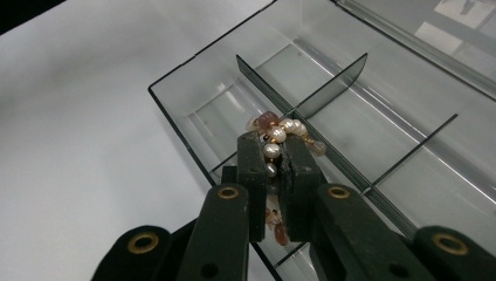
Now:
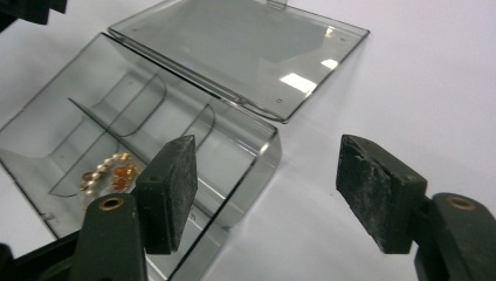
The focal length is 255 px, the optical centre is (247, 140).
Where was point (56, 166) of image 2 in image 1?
[197, 131]
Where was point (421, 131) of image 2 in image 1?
out of view
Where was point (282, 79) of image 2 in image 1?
out of view
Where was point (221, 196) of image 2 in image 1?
hidden
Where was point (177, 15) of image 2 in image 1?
out of view
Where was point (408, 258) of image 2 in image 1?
out of view
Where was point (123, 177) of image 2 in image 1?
hidden
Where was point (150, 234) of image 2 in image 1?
on the gripper
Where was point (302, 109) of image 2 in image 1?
out of view
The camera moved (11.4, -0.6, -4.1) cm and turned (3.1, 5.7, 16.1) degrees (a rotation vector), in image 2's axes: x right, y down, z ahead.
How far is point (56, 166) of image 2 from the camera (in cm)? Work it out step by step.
Match in image 1: (197, 131)
Lens distortion: small
Corrected for the turn = (197, 131) rotated by (-3.1, -5.7, -16.1) degrees = (172, 163)
Parallax in x = 172 - 56 = 116 px
Pixels from centre = 172 - 247 = -75 px
Depth = (focal length · move right - pixels from centre · move ahead) / parallax = (255 · 11.4 - (-75) · (-4.1)) / 116 = (2907 - 307.5) / 116 = 2599.5 / 116 = 22.4 cm
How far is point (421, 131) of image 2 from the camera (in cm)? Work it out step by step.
Match in image 1: out of view, so can't triangulate
Depth ≈ 16.5 cm
